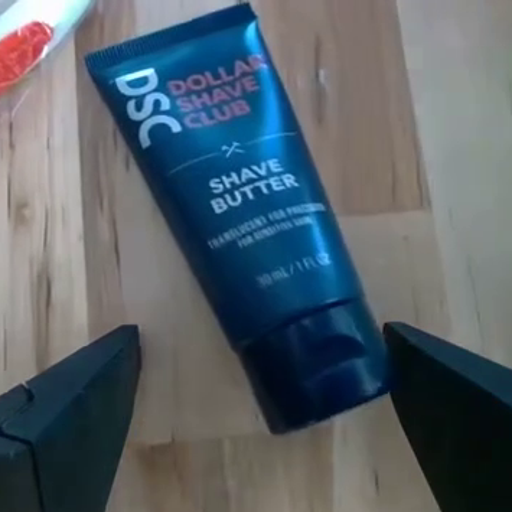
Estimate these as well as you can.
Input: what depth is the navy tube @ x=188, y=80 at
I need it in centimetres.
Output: I'd estimate 11.3 centimetres.
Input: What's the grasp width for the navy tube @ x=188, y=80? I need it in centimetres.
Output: 3.3 centimetres, roughly.
